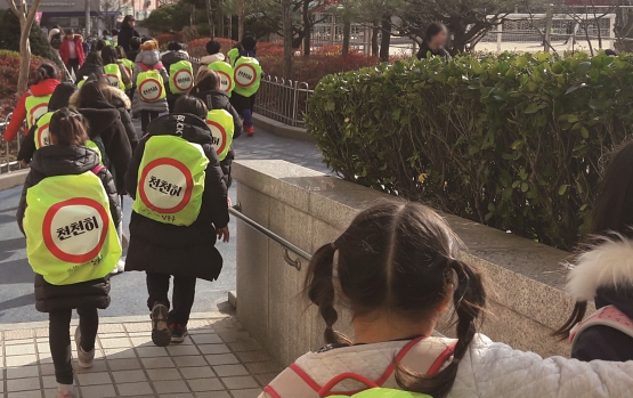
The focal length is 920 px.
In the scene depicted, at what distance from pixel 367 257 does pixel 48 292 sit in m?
3.47

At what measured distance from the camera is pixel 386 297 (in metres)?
1.83

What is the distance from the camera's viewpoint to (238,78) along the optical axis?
15.1m

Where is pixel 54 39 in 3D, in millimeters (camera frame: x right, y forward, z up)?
(-6597, 23151, 4016)

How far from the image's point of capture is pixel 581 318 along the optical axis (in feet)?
7.43

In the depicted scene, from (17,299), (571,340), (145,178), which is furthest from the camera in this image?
(17,299)

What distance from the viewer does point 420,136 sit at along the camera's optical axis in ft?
16.6

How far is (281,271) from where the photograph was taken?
5.65m

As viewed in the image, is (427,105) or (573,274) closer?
(573,274)

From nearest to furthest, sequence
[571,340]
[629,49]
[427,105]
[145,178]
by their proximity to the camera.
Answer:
[571,340]
[427,105]
[145,178]
[629,49]

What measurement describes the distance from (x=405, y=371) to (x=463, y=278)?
23 cm

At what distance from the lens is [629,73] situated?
3371 mm

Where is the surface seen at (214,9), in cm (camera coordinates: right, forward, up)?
(-465, 4212, 868)

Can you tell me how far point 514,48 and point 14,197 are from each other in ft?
55.2

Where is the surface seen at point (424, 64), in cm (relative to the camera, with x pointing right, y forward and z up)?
(59, 500, 74)

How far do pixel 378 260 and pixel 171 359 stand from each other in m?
4.22

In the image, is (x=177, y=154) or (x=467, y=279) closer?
(x=467, y=279)

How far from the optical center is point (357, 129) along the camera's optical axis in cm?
569

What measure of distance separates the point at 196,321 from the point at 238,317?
0.31 m

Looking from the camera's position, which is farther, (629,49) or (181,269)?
(629,49)

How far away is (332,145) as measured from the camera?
6199 mm

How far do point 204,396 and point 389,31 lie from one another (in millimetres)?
17218

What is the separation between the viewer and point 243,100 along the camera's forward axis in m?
15.6
